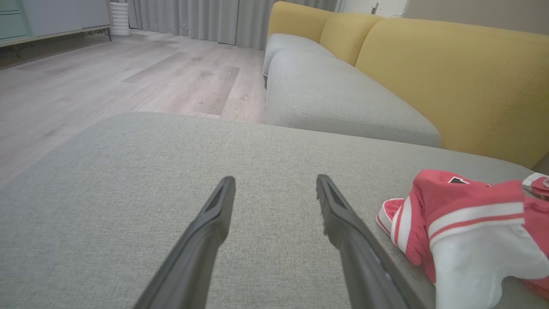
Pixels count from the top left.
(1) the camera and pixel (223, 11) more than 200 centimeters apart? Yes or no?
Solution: yes
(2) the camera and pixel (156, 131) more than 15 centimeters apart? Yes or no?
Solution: yes
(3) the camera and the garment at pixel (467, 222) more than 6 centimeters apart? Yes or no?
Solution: yes
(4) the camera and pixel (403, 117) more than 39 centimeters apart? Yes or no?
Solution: yes
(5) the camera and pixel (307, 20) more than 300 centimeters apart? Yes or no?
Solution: no
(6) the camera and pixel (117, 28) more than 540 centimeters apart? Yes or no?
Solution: no
